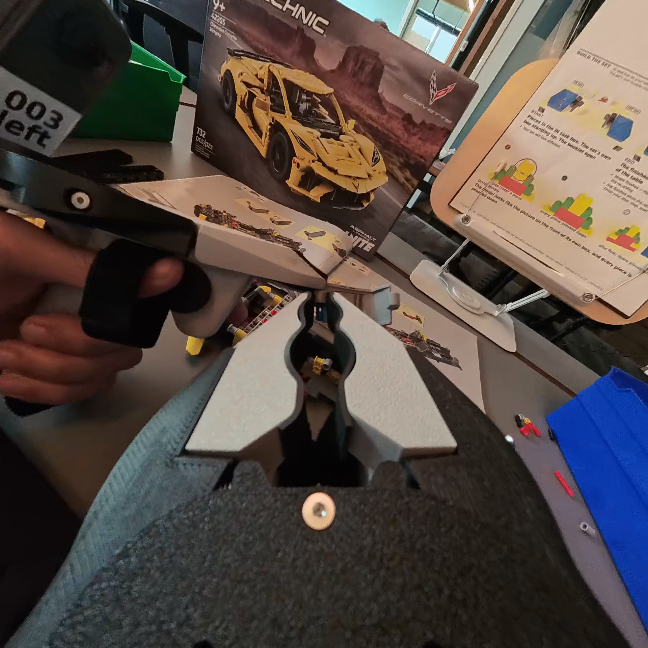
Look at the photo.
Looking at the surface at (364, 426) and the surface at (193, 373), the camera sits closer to the surface at (364, 426).
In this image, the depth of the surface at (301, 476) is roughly 0.194 metres.
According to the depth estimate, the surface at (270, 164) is 0.457 metres from the camera.
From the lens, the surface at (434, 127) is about 0.362 metres away.
